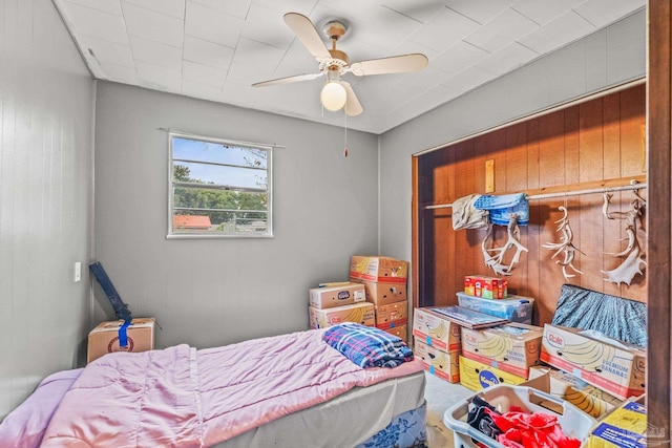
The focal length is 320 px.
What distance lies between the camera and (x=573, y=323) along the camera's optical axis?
7.66 ft

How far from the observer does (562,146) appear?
8.81 ft

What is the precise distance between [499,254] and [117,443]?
3.05 m

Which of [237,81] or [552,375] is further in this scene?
[237,81]

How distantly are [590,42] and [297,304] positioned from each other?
338 centimetres

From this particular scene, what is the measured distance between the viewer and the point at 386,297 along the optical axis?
362 cm

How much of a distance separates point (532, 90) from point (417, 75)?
0.89 meters

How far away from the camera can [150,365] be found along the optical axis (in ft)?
6.75

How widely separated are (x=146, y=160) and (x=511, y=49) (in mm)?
3194

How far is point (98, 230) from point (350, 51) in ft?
8.55

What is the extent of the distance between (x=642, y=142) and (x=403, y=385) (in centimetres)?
228

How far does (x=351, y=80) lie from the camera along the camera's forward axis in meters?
2.78

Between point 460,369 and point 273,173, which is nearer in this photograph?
point 460,369

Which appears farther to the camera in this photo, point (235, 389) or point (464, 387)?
point (464, 387)

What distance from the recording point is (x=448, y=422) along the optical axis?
4.60ft

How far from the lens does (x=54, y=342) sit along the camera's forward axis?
1.96 meters

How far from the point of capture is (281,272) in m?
3.59

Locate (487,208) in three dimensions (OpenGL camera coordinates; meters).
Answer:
(1.38, 0.14, -2.90)

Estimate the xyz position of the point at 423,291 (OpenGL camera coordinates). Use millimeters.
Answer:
(1056, -810, -3838)

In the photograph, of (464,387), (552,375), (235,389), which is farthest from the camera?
(464,387)

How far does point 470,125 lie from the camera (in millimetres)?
2924

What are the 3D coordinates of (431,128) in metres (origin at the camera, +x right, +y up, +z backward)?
(1.01, 1.02, -3.39)

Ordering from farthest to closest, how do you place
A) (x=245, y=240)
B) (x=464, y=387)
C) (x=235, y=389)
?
(x=245, y=240) → (x=464, y=387) → (x=235, y=389)
